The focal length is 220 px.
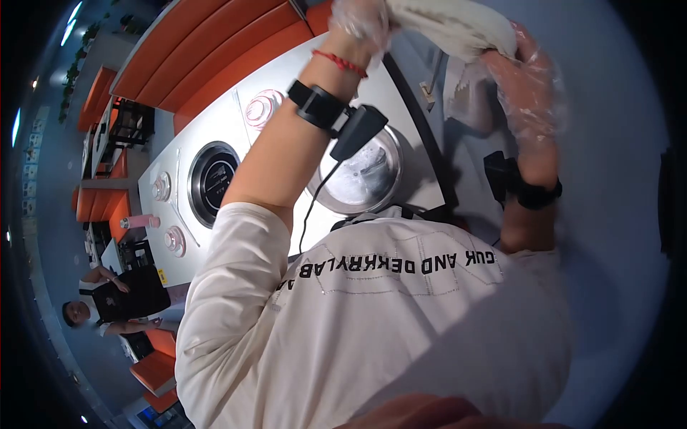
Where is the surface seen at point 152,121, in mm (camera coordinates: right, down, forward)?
(-2756, -1201, 2146)

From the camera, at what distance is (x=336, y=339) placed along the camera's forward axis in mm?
136

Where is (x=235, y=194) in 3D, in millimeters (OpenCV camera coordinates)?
(-119, -10, 231)

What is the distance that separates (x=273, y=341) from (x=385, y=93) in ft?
2.33

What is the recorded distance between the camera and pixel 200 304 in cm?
14.4

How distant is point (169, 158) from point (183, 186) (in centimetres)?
22.1

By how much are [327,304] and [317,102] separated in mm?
183

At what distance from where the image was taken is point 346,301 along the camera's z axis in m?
0.16

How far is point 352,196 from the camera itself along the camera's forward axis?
2.140 ft

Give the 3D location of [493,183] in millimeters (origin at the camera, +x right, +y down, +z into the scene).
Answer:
(199, -26, 236)

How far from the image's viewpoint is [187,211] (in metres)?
0.88

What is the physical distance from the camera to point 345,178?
2.147 feet

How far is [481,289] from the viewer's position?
157 mm

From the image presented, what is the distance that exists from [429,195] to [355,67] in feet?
1.67

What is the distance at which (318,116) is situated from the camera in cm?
20.6

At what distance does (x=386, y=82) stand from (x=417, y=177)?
0.33 metres

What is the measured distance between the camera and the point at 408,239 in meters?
0.22
